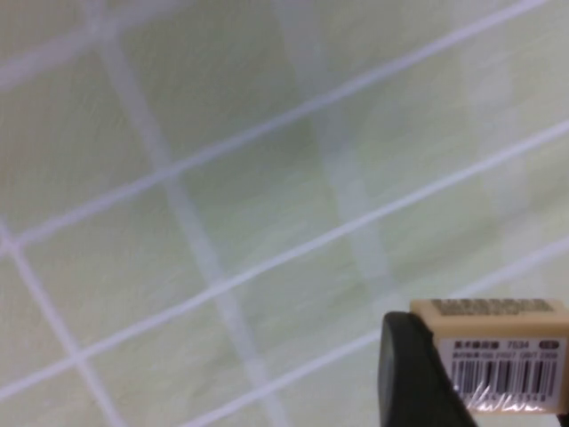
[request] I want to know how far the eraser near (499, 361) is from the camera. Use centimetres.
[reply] 10.4 cm
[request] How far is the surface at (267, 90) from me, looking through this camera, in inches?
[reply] 6.7 in
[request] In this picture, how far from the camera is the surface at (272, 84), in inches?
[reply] 6.7 in
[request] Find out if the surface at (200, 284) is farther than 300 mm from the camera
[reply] Nope
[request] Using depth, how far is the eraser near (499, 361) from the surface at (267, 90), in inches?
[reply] 4.2 in
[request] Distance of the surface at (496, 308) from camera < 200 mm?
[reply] Yep
